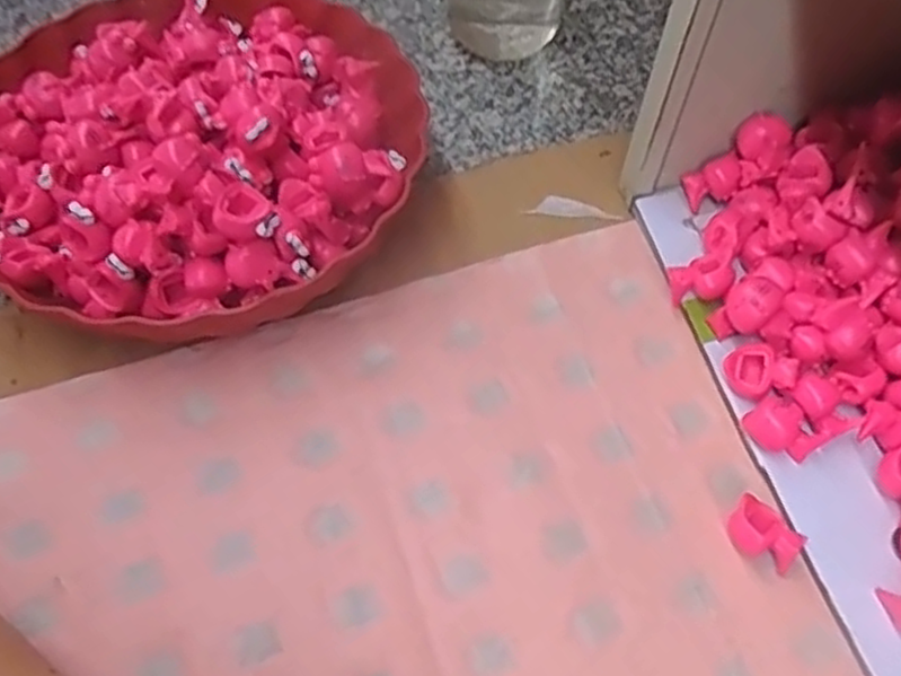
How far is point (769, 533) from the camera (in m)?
0.347
